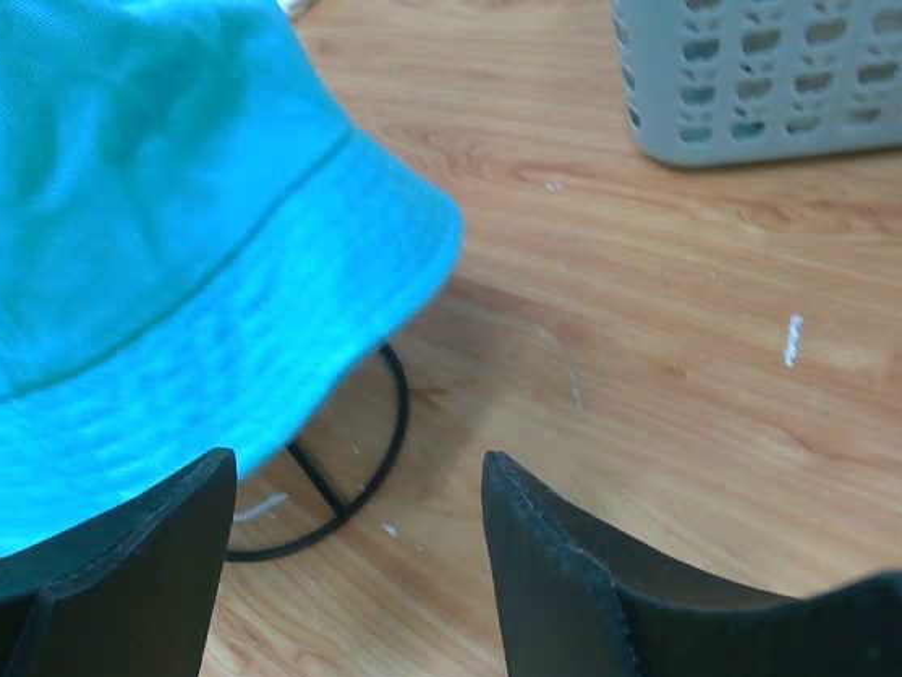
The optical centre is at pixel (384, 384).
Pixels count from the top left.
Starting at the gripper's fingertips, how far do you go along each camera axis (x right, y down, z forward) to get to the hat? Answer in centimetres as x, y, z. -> [-5.5, -5.7, 1.4]
